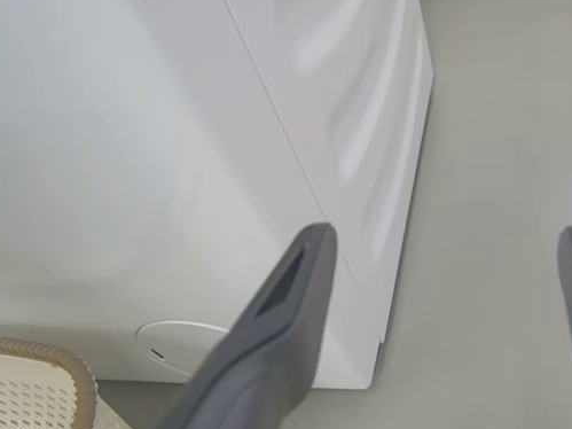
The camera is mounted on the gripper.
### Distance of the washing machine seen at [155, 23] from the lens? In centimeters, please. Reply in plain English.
The z-distance from the camera to the washing machine seen at [155, 23] is 21.9 cm.

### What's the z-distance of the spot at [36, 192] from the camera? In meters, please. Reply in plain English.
The estimated depth of the spot at [36, 192] from the camera is 0.322 m.

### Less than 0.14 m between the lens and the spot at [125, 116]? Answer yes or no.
No

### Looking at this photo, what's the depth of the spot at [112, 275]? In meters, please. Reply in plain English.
The spot at [112, 275] appears at a camera distance of 0.374 m.

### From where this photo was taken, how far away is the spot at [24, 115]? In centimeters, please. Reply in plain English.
The distance from the camera to the spot at [24, 115] is 27.6 cm.

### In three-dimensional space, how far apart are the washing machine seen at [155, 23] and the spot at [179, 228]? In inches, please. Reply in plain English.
The Euclidean distance from the washing machine seen at [155, 23] to the spot at [179, 228] measures 4.8 in.

